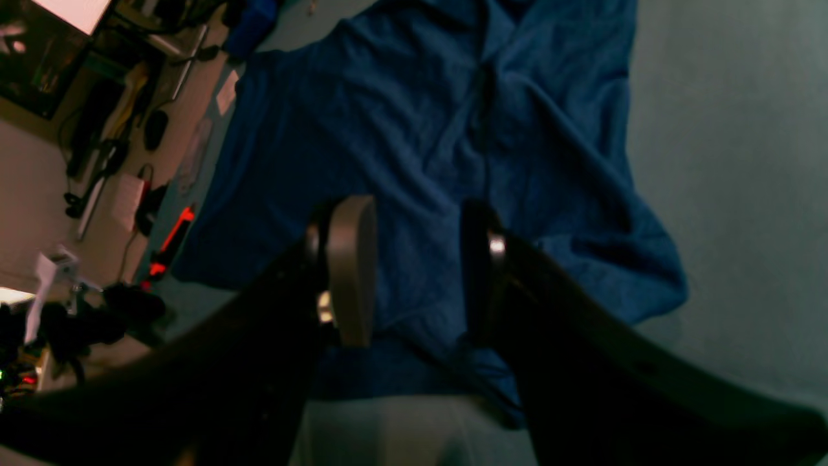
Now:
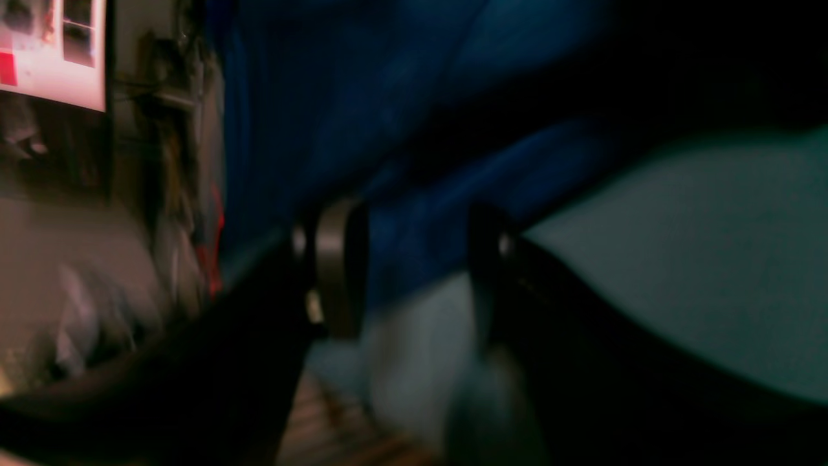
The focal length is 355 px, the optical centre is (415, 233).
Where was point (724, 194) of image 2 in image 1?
[470, 423]
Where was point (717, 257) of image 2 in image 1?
[461, 447]
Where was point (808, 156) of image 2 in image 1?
[495, 425]
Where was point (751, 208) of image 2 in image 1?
[476, 434]
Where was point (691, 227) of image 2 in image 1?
[457, 431]
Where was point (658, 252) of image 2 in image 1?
[444, 435]
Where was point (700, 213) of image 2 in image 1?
[461, 427]
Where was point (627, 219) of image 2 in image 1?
[439, 414]
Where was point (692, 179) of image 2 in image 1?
[463, 411]
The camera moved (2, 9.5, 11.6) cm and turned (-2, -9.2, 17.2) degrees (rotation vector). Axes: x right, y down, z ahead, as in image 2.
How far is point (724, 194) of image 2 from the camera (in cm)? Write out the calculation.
Match in image 1: (470, 423)
Lens distortion: small
Corrected for the turn = (470, 423) rotated by (2, 9.2, -17.2) degrees = (583, 383)
Shift in y = 383 − 194 = 189 px
Pixels from centre = 383 − 233 = 150 px
Depth = (focal length × move down − pixels from centre × move ahead) / shift = (355 × 9.5 − 150 × 11.6) / 189 = (3372.5 − 1740) / 189 = 1632.5 / 189 = 8.6 cm
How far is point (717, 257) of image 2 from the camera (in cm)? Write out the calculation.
Match in image 1: (461, 447)
Lens distortion: small
Corrected for the turn = (461, 447) rotated by (2, 9.2, -17.2) degrees = (581, 408)
Shift in y = 408 − 257 = 151 px
Pixels from centre = 408 − 233 = 175 px
Depth = (focal length × move down − pixels from centre × move ahead) / shift = (355 × 9.5 − 175 × 11.6) / 151 = (3372.5 − 2030) / 151 = 1342.5 / 151 = 8.9 cm
